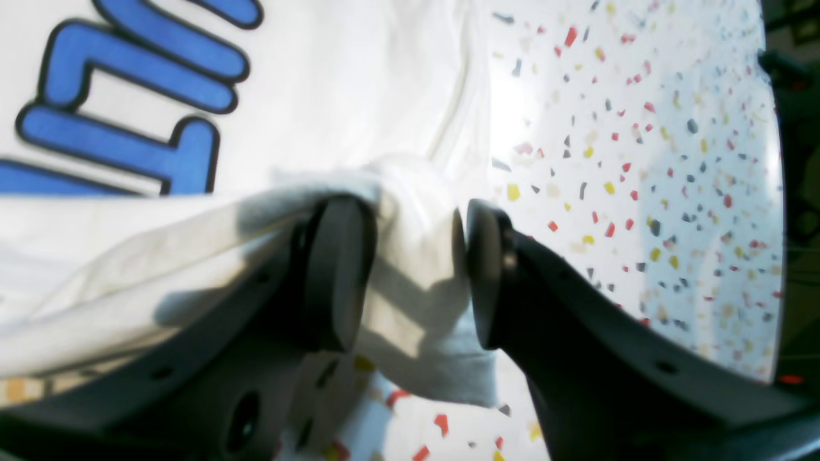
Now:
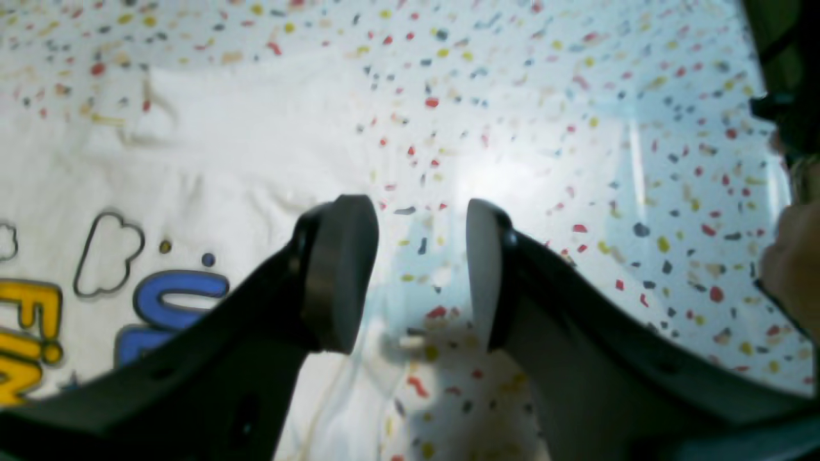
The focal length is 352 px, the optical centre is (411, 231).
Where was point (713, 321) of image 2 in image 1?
[723, 223]
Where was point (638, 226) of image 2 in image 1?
[691, 123]
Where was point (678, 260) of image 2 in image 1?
[710, 164]
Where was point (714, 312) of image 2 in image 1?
[724, 216]
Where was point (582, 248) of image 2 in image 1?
[649, 128]
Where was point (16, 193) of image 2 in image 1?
out of view
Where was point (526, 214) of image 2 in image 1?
[613, 76]
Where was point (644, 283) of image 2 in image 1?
[688, 176]
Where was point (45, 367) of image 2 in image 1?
out of view
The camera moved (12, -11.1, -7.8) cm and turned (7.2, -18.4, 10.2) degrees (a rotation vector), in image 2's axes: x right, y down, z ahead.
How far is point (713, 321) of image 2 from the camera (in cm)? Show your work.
Same point in image 1: (723, 223)
Lens distortion: small
Corrected for the turn = (723, 223) rotated by (-7.2, 18.4, -10.2) degrees = (1008, 179)
Disparity in x = 1008 - 713 = 295 px
Pixels from centre = 1008 - 411 = 597 px
Depth = (focal length * move right - pixels from centre * move ahead) / disparity = (352 * 12 - 597 * (-7.8)) / 295 = (4224 - (-4656.6)) / 295 = 8880.6 / 295 = 30.1 cm
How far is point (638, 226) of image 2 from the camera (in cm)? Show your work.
Same point in image 1: (691, 123)
Lens distortion: small
Corrected for the turn = (691, 123) rotated by (-7.2, 18.4, -10.2) degrees = (891, 62)
Disparity in x = 891 - 638 = 253 px
Pixels from centre = 891 - 411 = 480 px
Depth = (focal length * move right - pixels from centre * move ahead) / disparity = (352 * 12 - 480 * (-7.8)) / 253 = (4224 - (-3744)) / 253 = 7968 / 253 = 31.5 cm
